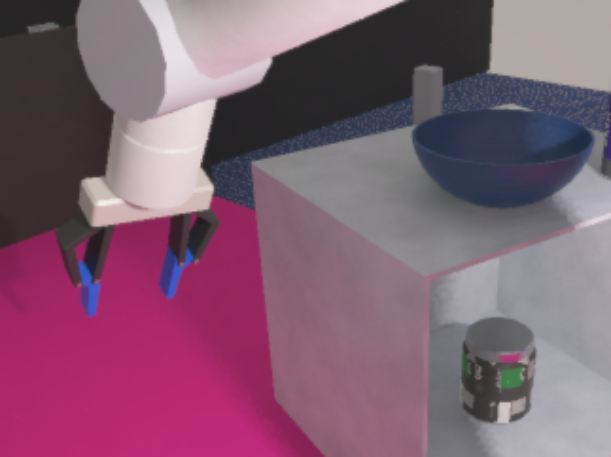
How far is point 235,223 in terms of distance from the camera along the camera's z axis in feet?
4.857

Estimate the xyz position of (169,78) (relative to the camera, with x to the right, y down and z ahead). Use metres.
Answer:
(-0.086, -0.095, 0.492)

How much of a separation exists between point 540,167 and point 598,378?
1.484 ft

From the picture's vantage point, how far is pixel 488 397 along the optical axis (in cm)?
86.3

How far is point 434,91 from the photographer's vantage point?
256.2 centimetres

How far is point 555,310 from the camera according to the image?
1.001 meters

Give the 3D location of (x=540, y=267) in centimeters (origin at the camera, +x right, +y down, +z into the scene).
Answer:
(32.3, 5.3, 100.8)

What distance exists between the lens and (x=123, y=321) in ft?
3.838

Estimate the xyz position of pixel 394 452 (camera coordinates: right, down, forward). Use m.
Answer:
(0.085, 0.213, 0.699)

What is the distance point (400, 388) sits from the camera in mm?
656

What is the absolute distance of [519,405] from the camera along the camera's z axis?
86.8cm

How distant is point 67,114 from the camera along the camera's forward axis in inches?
57.68

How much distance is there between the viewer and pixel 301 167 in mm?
814

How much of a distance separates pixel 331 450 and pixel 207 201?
350 mm
